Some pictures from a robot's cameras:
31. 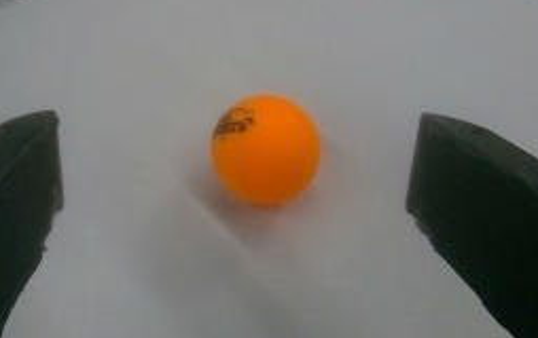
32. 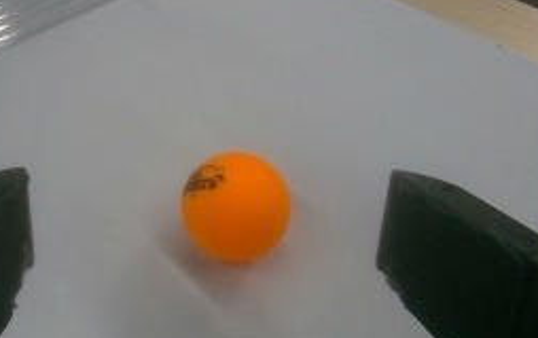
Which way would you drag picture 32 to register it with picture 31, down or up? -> up
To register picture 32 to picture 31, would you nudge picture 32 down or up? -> up
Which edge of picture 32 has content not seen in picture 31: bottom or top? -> top
